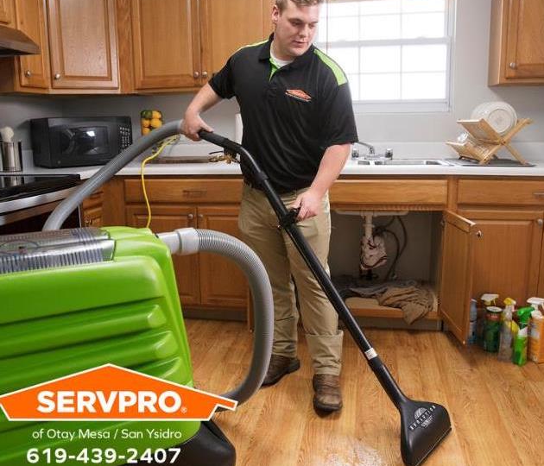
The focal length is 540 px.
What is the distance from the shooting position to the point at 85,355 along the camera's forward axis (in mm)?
857

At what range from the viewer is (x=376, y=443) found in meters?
1.77

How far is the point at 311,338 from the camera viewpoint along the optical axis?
2098 mm

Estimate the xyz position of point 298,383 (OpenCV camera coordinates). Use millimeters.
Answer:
(104, 600, 2178)

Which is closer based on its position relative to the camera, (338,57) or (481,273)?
(481,273)

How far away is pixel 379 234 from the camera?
3086 millimetres

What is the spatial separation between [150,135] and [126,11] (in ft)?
5.12

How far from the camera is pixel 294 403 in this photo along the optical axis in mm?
2025

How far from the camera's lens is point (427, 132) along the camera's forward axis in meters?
3.10

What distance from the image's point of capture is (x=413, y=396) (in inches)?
81.8

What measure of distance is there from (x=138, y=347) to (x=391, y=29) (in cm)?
277

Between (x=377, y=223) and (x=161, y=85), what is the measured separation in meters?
1.45

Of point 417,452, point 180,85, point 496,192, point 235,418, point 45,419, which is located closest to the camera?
point 45,419

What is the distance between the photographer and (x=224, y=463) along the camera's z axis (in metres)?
1.02

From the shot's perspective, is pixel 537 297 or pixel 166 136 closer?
pixel 166 136

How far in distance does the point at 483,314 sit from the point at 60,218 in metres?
1.96

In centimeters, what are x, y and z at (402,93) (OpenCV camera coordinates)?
(76, -81, 318)

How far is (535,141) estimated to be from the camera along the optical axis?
3004 millimetres

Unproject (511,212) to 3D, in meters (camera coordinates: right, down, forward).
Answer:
(1.10, -0.09, 2.52)

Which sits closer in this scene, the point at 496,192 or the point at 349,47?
the point at 496,192

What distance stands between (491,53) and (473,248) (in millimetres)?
1262

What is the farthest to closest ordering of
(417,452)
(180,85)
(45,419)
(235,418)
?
(180,85), (235,418), (417,452), (45,419)

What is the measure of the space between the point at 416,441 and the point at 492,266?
121 cm
